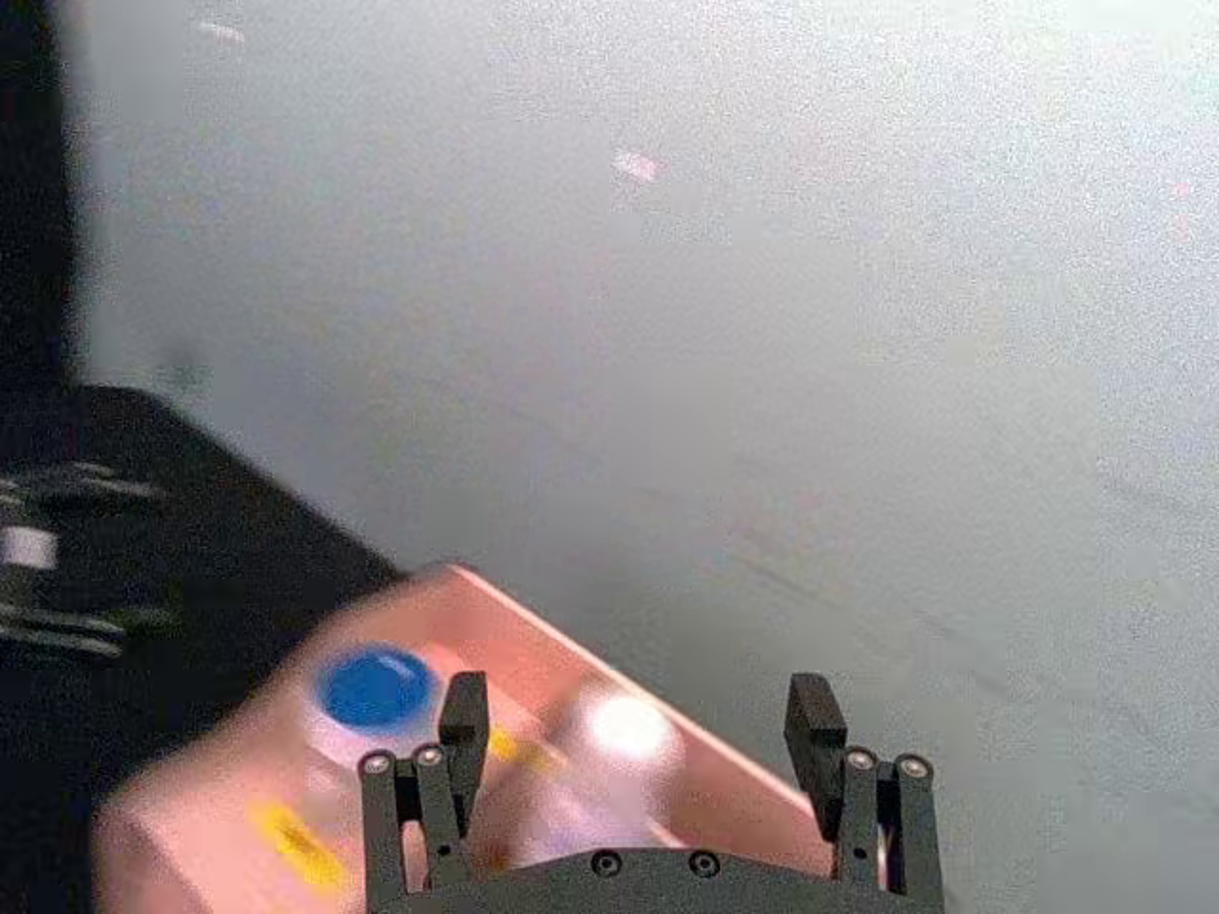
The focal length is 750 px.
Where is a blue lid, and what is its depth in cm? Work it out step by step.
Position in the image: (378, 686)
Edges: (317, 682), (430, 693)
Size in pixels = √((430 - 317)² + (693 - 682)²) = 114 px
Real size ≈ 4.6 cm
Distance from the camera = focal length · real size / size in pixels = 750 · 4.6 / 114 = 30.3 cm
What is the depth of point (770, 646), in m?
0.46
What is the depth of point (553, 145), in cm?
47.0
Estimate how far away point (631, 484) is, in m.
0.49
